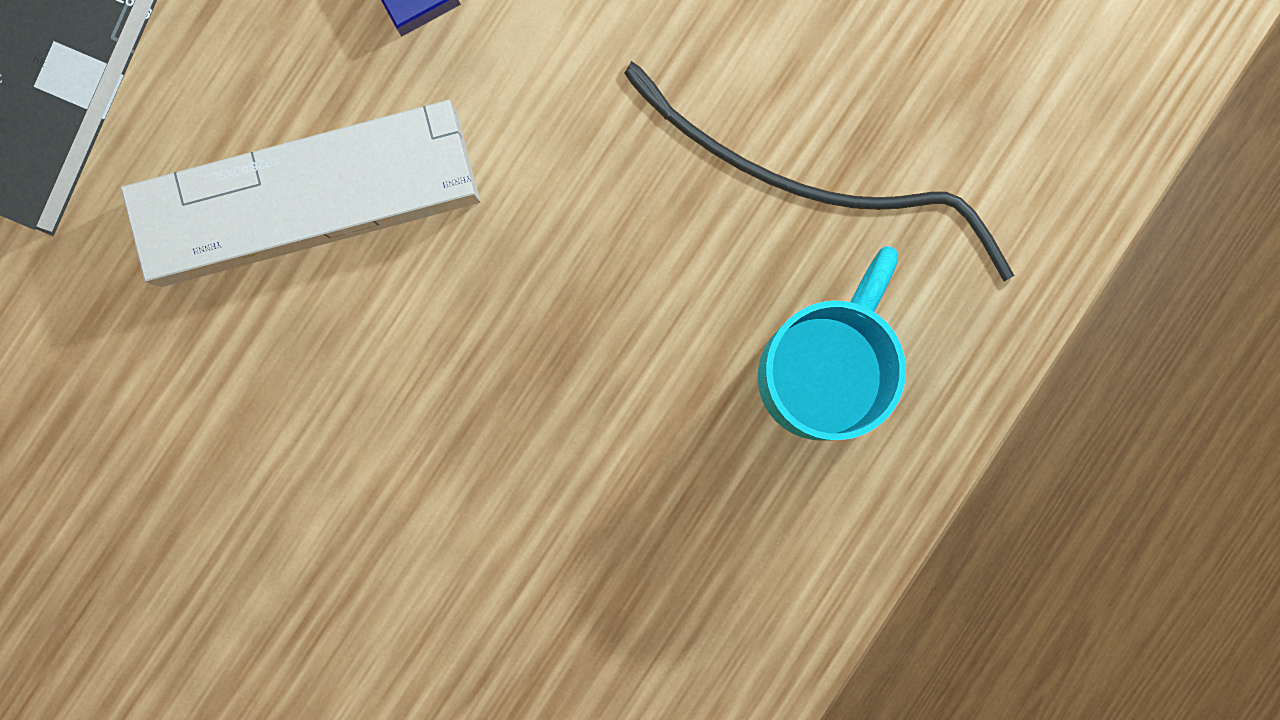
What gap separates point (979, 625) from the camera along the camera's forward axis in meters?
1.725

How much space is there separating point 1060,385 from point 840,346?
2.432 feet

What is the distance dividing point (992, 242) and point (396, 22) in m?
0.327

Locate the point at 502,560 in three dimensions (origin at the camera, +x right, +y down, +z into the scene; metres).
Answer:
(-0.071, 0.104, 1.041)

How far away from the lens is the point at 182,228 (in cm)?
101.3

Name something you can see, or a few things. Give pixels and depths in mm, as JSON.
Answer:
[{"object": "mug", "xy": [836, 363], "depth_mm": 1039}]

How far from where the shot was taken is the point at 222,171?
1014 millimetres

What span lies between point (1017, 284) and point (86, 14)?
0.498 meters

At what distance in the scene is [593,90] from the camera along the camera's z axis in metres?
1.051

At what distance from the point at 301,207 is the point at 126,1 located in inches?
5.50

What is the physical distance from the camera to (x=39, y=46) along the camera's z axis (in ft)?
3.355

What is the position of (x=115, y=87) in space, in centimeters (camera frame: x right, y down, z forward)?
(-27.5, -14.3, 105.3)

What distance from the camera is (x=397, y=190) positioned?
1.013 m

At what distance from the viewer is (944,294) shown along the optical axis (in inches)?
41.09

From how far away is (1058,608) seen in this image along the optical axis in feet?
5.659
